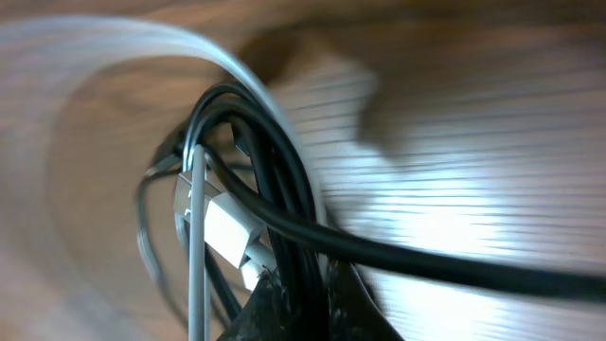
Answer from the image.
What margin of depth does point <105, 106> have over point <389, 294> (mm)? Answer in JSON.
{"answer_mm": 29}
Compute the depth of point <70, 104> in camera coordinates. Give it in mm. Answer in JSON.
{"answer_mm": 192}
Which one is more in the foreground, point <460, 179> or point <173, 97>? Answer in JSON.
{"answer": "point <460, 179>"}
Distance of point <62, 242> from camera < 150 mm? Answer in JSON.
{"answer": false}
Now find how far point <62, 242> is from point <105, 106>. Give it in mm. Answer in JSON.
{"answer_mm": 196}
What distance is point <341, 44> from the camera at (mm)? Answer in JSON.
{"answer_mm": 109}
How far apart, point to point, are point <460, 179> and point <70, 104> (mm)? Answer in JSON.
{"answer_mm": 223}
